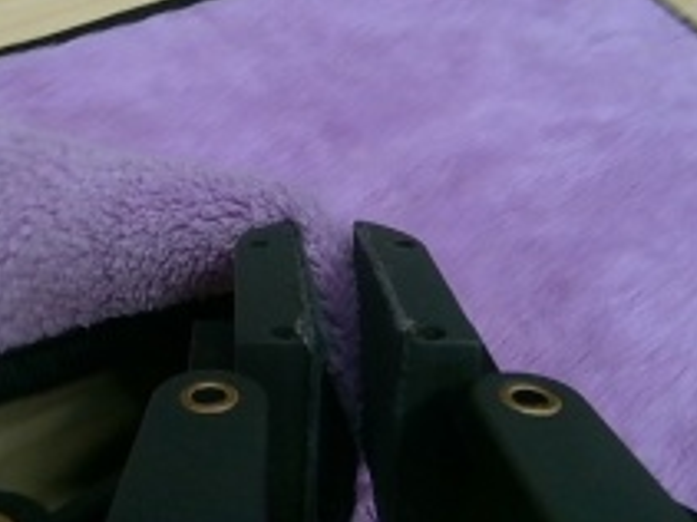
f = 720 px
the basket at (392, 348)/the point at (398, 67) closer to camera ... No basket in view.
cloth pixel ... (57, 236)
the point at (583, 113) to the point at (365, 143) depth separation ... 45 mm.
deeper object, the point at (629, 74) vs the point at (107, 229) ... The point at (629, 74).
